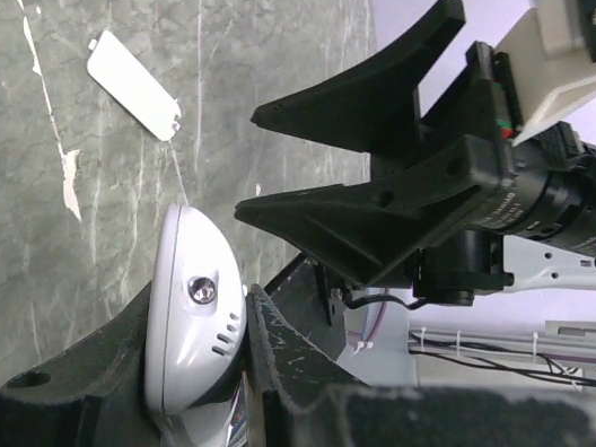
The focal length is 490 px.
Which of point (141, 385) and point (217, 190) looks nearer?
point (141, 385)

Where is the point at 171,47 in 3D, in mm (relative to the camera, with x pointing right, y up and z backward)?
(-73, 101, -274)

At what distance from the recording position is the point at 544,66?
20.8 centimetres

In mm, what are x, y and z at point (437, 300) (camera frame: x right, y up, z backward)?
(131, -74, -487)

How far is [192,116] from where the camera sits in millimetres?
293

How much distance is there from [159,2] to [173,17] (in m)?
0.013

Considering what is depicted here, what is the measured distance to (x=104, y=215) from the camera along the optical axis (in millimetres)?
223

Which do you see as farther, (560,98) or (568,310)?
(568,310)

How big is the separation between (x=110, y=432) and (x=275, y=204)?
18.2cm

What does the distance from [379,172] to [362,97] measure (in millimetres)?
46

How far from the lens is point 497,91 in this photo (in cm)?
22.0

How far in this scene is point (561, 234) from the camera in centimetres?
26.5

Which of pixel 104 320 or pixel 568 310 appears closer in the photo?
pixel 104 320

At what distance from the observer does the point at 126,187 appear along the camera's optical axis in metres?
0.238

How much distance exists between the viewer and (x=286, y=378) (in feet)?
0.261

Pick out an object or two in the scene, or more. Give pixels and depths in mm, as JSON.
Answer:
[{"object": "remote control", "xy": [195, 321], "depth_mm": 91}]

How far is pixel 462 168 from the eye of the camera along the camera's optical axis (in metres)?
0.198

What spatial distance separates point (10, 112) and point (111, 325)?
0.126m
